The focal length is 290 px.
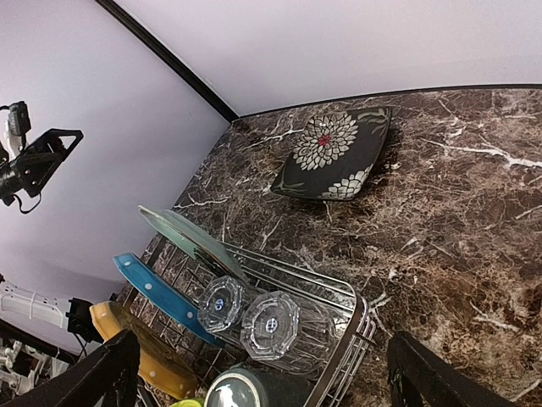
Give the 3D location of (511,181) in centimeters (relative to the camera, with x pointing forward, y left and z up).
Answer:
(25.3, -29.0, 2.7)

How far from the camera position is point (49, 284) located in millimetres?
691

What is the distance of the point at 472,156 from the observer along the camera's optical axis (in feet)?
1.012

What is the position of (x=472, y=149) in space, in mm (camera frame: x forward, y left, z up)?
(313, -278, 72)

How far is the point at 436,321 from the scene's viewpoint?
24.1 cm

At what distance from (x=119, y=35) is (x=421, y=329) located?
1.022m

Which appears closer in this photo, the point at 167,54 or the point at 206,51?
the point at 206,51

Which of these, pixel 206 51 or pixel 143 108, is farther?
pixel 143 108

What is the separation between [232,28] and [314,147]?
357 millimetres

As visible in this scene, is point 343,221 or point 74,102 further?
point 74,102

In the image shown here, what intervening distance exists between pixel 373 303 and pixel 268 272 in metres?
0.184

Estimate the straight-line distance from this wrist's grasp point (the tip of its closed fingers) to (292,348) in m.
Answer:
0.148

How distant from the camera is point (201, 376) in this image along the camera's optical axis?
0.399 meters

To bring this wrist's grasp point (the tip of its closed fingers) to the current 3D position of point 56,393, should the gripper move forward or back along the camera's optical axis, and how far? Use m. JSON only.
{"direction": "back", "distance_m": 0.044}

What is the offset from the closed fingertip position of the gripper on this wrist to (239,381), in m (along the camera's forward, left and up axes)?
(0.131, 0.022, -0.104)

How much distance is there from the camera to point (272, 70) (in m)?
0.675

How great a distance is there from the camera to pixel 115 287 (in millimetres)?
820

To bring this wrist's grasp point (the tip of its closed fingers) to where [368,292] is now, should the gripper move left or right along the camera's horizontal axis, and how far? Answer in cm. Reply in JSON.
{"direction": "right", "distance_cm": 12.3}

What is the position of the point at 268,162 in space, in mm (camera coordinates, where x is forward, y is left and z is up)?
(637, -11, 92)

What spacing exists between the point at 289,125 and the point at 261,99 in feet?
0.650

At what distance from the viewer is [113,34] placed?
0.721 metres

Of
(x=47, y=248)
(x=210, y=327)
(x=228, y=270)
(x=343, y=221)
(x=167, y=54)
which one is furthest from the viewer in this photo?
(x=167, y=54)

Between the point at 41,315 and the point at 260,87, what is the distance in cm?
81.9

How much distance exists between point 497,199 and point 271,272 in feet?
1.093

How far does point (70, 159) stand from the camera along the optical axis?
2.313ft

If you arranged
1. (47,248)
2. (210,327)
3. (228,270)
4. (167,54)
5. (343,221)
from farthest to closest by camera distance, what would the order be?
(167,54) > (47,248) > (343,221) > (228,270) > (210,327)

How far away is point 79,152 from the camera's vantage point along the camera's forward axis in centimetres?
71.9
